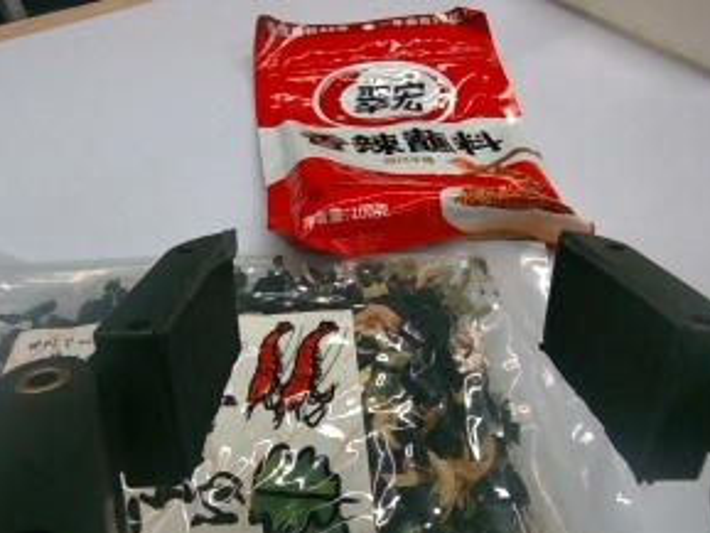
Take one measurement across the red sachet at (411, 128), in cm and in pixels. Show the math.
Physical span ≈ 15.1 cm
Edge pixels: (260, 140), (519, 120)
Apparent span = sqrt((519 - 260)^2 + (140 - 120)^2) = 260 px
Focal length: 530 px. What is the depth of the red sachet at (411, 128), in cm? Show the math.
Distance from the camera = focal length * physical span / apparent span = 530 * 15.1 / 260 = 30.8 cm
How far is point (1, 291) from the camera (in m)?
0.215
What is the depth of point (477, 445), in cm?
16.4
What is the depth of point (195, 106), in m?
0.320
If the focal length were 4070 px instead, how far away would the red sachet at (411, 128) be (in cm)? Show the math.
Distance from the camera = focal length * physical span / apparent span = 4070 * 15.1 / 260 = 236.4 cm
